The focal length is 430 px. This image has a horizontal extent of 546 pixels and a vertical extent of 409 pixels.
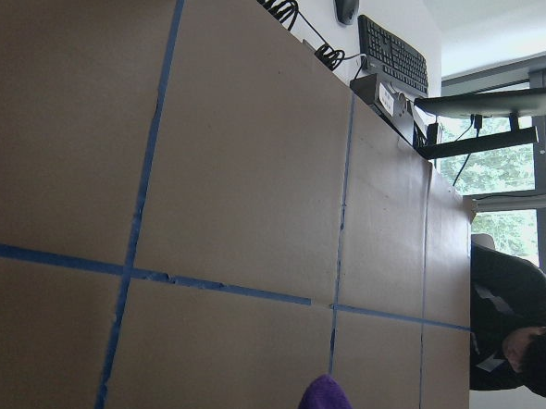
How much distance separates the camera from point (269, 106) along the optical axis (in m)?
0.613

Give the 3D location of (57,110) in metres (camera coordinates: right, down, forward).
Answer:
(-0.188, -0.082, 0.377)

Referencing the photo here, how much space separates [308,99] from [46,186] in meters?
0.440

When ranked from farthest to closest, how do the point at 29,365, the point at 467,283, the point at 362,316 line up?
the point at 467,283
the point at 362,316
the point at 29,365

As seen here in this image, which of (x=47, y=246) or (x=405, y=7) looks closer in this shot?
(x=47, y=246)

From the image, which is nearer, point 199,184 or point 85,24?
point 85,24

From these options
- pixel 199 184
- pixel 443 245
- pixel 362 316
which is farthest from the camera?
pixel 443 245

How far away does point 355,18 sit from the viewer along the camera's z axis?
1.057 metres

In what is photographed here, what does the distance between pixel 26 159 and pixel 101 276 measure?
12.0cm

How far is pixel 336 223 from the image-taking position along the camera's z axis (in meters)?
0.735

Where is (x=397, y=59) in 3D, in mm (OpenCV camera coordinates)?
(346, -403, 1204)

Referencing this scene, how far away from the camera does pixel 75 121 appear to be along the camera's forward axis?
1.275 feet

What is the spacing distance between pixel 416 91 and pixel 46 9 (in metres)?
1.129

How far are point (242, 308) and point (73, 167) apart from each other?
0.870ft

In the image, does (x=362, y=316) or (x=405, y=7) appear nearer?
(x=362, y=316)

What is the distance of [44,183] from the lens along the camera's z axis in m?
0.363

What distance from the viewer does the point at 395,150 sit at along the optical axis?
0.956m

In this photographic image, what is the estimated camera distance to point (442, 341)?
3.655 feet

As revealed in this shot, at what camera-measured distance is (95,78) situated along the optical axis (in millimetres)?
408

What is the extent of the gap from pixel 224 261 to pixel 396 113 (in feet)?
2.352

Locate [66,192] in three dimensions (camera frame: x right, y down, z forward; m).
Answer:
(-0.181, -0.011, 0.377)

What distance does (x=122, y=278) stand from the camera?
412mm

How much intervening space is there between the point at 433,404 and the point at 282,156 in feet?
2.549
